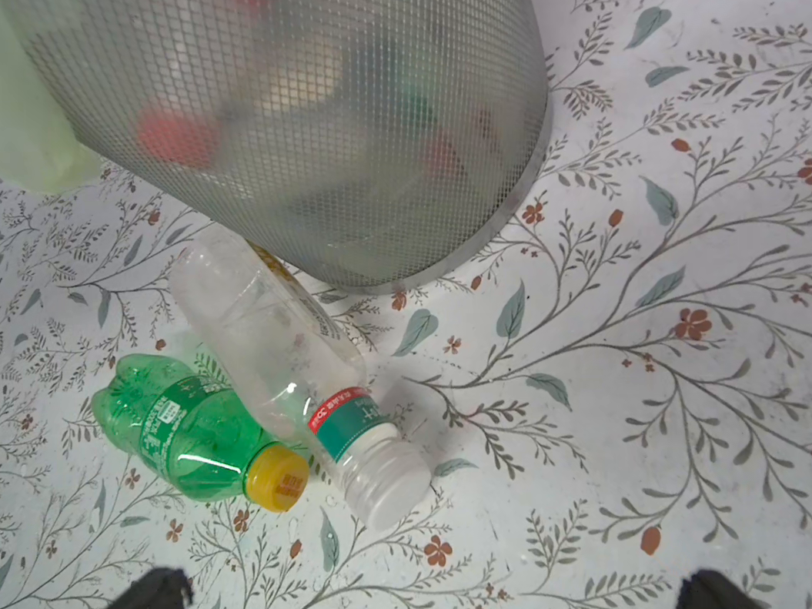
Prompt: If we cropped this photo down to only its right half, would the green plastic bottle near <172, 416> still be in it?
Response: no

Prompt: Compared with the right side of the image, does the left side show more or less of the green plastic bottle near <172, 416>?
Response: more

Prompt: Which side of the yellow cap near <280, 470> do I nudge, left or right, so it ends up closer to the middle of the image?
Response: left

